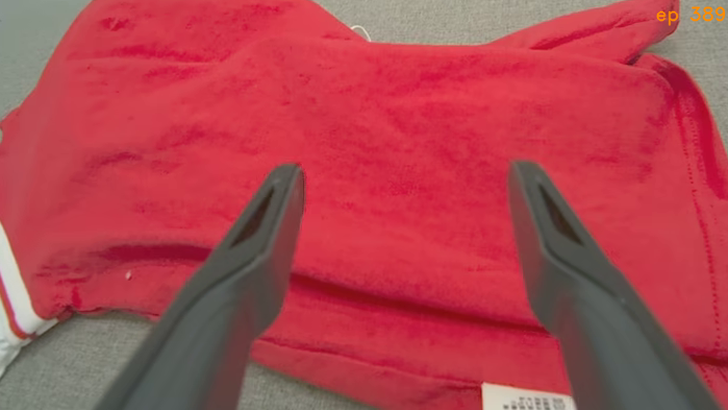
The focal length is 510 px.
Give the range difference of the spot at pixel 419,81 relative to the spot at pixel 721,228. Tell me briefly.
45 mm farther.

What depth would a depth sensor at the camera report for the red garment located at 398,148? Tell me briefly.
Close to 221 mm.

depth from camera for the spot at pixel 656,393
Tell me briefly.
Close to 65 mm.

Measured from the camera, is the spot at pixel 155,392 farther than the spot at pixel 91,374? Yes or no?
no

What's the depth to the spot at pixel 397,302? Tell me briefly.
Its depth is about 196 mm.

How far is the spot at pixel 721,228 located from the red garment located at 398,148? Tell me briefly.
That's roughly 126 mm.

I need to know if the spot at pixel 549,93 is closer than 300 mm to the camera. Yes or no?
yes

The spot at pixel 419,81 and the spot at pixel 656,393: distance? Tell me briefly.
About 181 mm, straight-line.

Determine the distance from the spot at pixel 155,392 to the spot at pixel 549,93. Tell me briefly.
My estimate is 193 mm.

